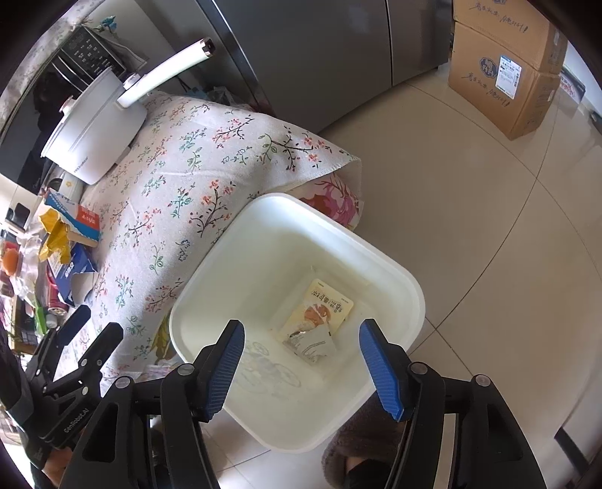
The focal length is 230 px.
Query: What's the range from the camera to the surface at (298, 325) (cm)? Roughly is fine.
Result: About 44 cm
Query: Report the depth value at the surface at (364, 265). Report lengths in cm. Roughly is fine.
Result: About 24 cm
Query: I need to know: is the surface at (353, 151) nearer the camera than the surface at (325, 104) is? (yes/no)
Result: No
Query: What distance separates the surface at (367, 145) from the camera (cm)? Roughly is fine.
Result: About 53 cm
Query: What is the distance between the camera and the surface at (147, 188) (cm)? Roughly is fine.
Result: About 25 cm
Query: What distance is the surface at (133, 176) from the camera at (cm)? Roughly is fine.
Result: About 28 cm
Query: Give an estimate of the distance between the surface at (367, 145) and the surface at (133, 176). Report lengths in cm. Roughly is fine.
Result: About 54 cm
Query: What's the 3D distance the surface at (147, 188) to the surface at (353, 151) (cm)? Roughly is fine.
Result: About 48 cm
